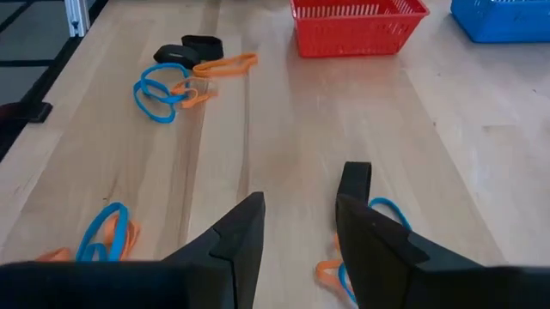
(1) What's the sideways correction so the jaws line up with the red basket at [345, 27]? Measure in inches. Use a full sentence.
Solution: The lateral offset of the red basket at [345, 27] from the gripper fingertips is 2.6 inches right.
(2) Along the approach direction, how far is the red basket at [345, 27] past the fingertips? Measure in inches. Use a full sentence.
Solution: The fingertips would draw even with the red basket at [345, 27] after a forward move of 9.8 inches.
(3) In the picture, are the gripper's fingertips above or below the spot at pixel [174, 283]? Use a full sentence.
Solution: The gripper's fingertips appear above the spot at pixel [174, 283] in the picture.
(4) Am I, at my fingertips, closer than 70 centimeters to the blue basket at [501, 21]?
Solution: Yes.
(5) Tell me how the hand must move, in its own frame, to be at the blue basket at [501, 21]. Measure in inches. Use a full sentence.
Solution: Using the gripper's own axes, the move from the fingertips to the blue basket at [501, 21] is 10.4 inches right, 3.6 inches up and 11.1 inches forward.
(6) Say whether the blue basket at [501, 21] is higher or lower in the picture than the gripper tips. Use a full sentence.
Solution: In the picture, the blue basket at [501, 21] appears higher than the gripper tips.
